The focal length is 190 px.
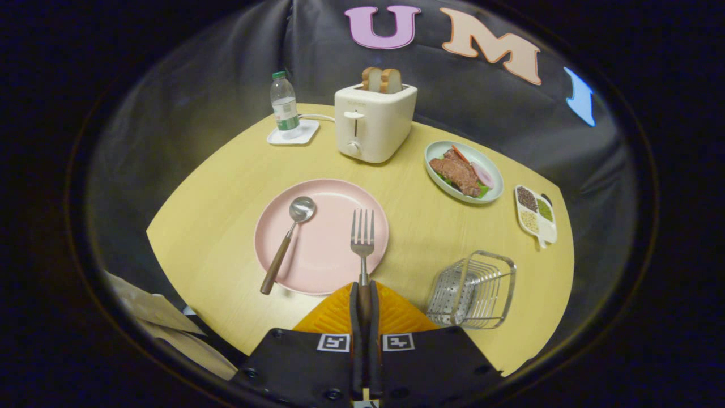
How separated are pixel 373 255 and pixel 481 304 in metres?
0.203

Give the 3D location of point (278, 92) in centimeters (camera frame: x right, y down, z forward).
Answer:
(-20.6, -32.0, 30.9)

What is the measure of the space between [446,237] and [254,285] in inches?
13.18

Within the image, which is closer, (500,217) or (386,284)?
(386,284)

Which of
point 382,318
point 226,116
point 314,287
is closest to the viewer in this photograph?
point 382,318

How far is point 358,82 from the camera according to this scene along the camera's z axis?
22.03 inches

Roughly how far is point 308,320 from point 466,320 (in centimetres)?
25.1

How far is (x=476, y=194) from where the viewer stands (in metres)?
0.300

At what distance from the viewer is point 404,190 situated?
0.355 m

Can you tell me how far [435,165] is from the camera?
367 millimetres

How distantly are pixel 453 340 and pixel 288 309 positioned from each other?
247 mm

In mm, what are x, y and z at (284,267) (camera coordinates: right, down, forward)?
(-124, 97, 247)

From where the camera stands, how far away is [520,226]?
0.307 metres

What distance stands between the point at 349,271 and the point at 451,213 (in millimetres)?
221

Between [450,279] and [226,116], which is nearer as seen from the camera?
[450,279]

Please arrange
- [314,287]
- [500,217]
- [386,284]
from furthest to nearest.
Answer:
[500,217]
[386,284]
[314,287]

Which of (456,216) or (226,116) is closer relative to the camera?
(456,216)

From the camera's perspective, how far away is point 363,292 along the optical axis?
12.2 centimetres

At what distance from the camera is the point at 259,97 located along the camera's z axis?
0.597 meters

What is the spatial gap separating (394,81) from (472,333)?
1.826 feet

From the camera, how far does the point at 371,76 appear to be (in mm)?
291

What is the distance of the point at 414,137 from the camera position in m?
0.473

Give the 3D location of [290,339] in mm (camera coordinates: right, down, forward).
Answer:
(-34, 66, 58)
